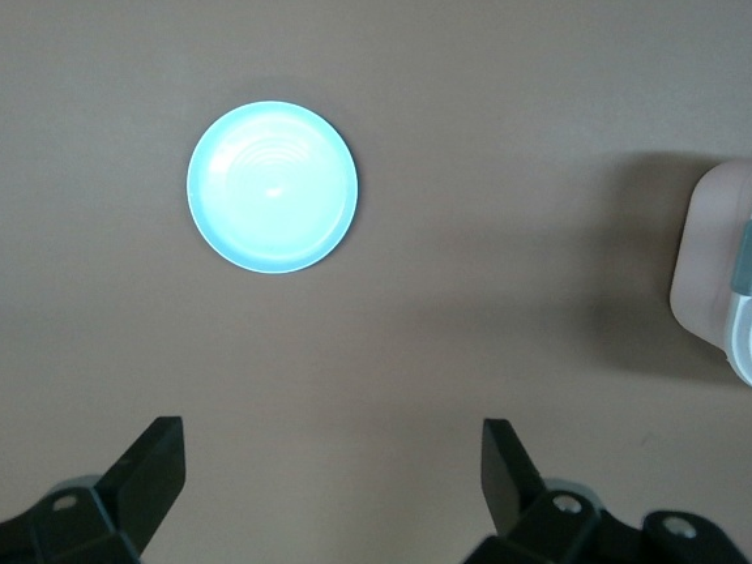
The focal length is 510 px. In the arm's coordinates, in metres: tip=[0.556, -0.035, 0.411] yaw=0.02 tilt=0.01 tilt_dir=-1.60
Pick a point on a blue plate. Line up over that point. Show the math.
Blue plate: at (272, 179)
Spot straight below the gripper: (356, 273)
Offset right in the picture ≈ -0.090 m
Offset up in the picture ≈ 0.108 m
Picture right, in the arm's axes = (cos(yaw), sin(yaw)) = (cos(0.02), sin(0.02)) = (1.000, 0.020)
Picture up, in the arm's axes = (-sin(yaw), cos(yaw)) = (-0.020, 1.000)
Move = offset right × picture right + offset up × picture up = -0.090 × (1.000, 0.020) + 0.108 × (-0.020, 1.000) = (-0.092, 0.106) m
New position = tip + move = (0.556, -0.035) + (-0.092, 0.106) = (0.464, 0.071) m
Distance to move = √((-0.092)² + 0.106²) = 0.140 m
Lined up before moving (within 0.02 m)? 0.140 ≥ 0.02, so no
